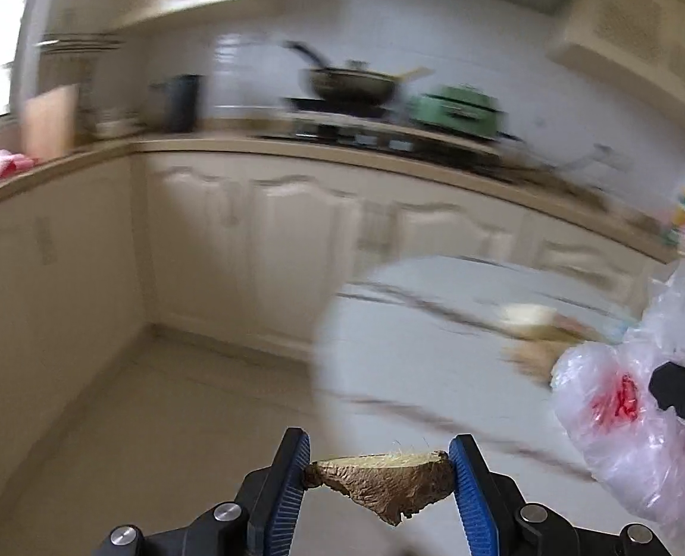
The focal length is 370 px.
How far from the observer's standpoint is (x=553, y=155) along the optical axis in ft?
4.030

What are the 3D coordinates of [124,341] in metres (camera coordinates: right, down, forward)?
(-0.791, 0.189, 1.166)

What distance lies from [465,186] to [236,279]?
730 mm

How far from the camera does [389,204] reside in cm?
94.5

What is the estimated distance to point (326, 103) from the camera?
1.024 meters

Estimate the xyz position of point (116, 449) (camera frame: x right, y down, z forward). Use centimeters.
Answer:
(-66.1, 44.6, 83.5)

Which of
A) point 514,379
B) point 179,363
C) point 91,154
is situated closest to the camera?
point 514,379

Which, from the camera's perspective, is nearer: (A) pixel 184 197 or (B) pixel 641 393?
(B) pixel 641 393

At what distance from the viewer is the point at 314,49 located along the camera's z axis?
1.314 meters

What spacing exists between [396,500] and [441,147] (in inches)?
41.58

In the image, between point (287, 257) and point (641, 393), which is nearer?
point (641, 393)

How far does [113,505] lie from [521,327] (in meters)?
0.983

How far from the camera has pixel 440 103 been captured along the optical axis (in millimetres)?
893

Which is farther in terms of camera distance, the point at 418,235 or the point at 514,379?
the point at 418,235

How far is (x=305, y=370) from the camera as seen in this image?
124.8 centimetres

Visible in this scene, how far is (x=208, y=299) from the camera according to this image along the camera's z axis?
1216mm

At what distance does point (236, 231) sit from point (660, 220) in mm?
1470

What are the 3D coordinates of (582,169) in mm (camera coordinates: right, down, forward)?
(916, -473, 1207)

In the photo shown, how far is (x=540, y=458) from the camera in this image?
0.725 feet

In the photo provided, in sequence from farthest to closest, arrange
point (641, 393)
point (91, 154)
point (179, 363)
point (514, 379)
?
point (179, 363) → point (91, 154) → point (514, 379) → point (641, 393)

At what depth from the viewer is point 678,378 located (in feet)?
0.363

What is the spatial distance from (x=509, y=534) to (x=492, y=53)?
151.6cm

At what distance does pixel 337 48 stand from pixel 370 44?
0.130 meters
